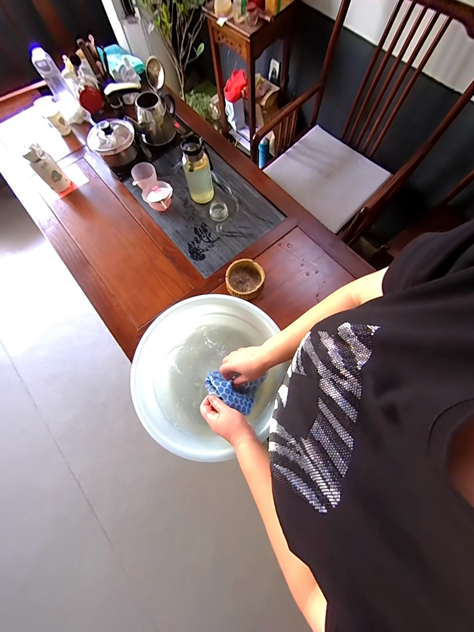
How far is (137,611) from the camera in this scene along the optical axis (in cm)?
109.8

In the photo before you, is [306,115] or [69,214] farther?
[306,115]

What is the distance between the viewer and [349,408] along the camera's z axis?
0.800 feet

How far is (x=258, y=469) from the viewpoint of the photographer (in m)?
0.432

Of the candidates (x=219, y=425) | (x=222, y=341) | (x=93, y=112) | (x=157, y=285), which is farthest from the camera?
(x=93, y=112)

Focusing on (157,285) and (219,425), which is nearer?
(219,425)

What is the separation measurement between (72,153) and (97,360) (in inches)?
40.58

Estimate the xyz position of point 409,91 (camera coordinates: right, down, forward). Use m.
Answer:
(0.716, -0.935, 1.011)

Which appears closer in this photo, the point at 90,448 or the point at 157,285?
the point at 157,285

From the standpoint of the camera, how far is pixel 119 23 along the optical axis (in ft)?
4.583

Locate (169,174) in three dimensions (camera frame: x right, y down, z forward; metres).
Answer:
(-0.261, -0.543, 0.934)

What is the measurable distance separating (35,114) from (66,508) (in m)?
2.048

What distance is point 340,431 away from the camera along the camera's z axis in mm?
244

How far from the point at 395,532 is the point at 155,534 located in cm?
153.1

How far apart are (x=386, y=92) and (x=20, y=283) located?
2.287 metres

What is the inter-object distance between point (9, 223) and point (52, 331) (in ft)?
2.840

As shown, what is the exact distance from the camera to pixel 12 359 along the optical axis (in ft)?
4.744

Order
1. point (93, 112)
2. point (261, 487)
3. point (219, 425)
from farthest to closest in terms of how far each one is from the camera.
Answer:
1. point (93, 112)
2. point (219, 425)
3. point (261, 487)

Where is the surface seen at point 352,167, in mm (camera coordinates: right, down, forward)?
(563, -726, 1190)

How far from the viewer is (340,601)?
0.188 metres

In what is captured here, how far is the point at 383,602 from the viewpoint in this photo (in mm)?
167

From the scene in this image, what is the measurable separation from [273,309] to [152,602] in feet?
4.793

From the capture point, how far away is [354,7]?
2.978 feet
